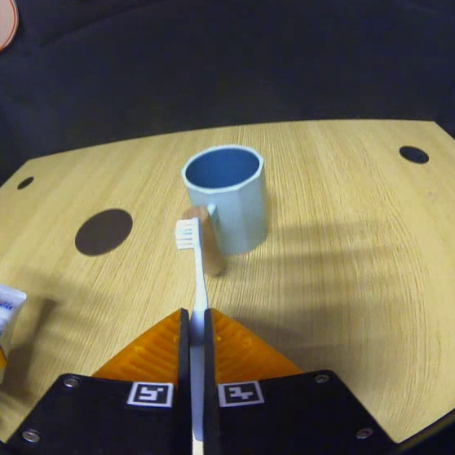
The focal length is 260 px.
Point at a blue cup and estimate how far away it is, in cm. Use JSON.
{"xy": [230, 202], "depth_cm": 23.3}
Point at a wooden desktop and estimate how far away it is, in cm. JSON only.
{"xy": [360, 292], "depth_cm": 19.5}
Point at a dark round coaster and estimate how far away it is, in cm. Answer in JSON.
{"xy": [103, 231], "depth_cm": 35.9}
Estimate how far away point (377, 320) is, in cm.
16.6
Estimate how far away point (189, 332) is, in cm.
12.2
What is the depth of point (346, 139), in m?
0.394
